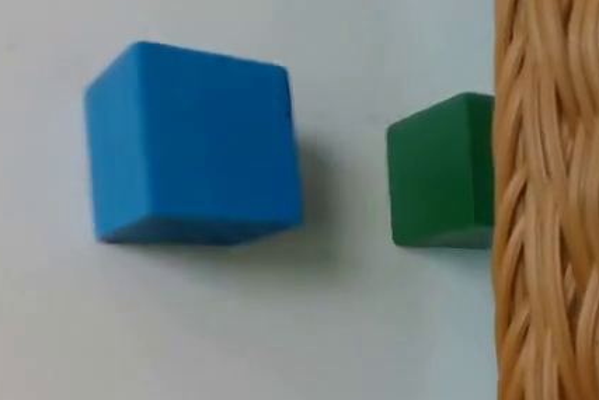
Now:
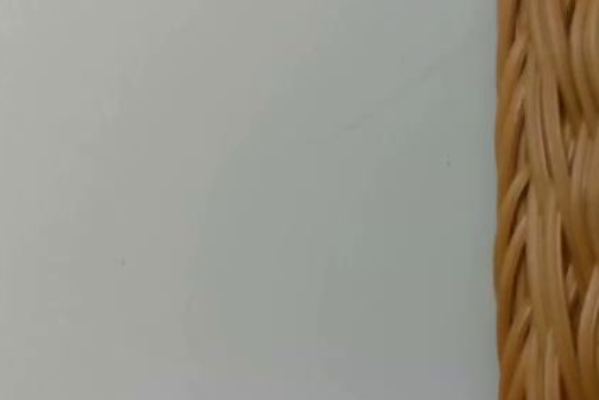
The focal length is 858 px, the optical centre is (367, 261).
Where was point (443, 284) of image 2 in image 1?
out of view
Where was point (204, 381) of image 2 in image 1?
out of view
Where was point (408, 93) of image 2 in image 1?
out of view
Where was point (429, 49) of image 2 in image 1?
out of view
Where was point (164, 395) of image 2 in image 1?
out of view
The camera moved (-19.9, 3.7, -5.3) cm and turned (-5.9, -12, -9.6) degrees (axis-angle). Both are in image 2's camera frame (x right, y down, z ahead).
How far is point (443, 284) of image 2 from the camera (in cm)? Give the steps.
In image 1: out of view, so can't triangulate
Depth ≈ 29.1 cm
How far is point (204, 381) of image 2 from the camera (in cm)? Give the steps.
In image 1: out of view, so can't triangulate
Depth ≈ 26.0 cm
